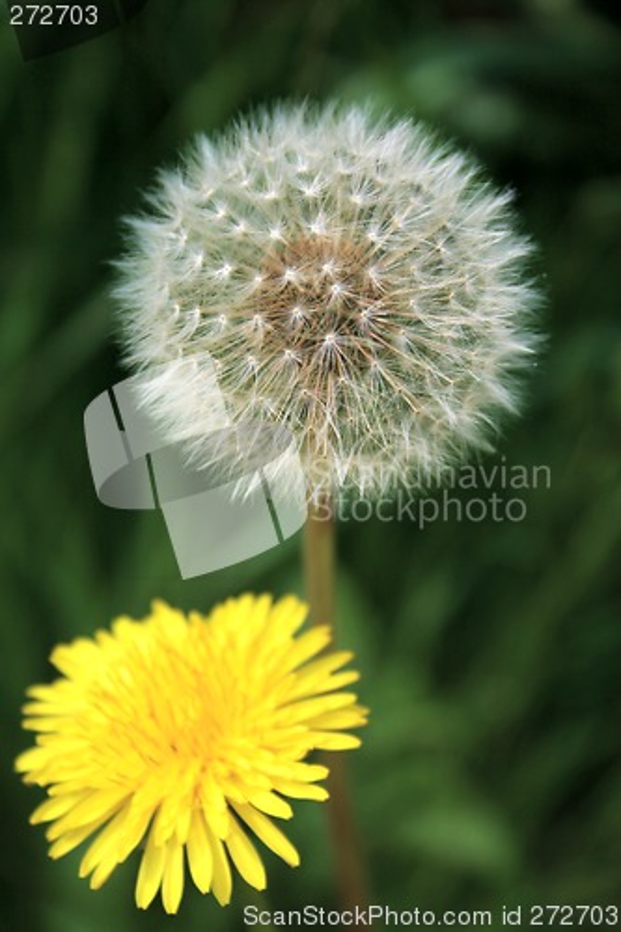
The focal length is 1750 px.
Query: Give me the depth of the yellow dandelion flower at pixel [189, 740]. Use a full sentence.
Result: The yellow dandelion flower at pixel [189, 740] has a depth from the camera of 189 mm.
Query: Camera-to-dandelion seed at pixel [375, 260] range? Use a full sentence.
Result: From where the picture was taken, the dandelion seed at pixel [375, 260] is about 200 mm away.
Query: If I'm looking through this camera, how far away is the yellow petal at pixel [200, 852]? Use a full sentence.
Result: The distance from the camera to the yellow petal at pixel [200, 852] is 181 mm.
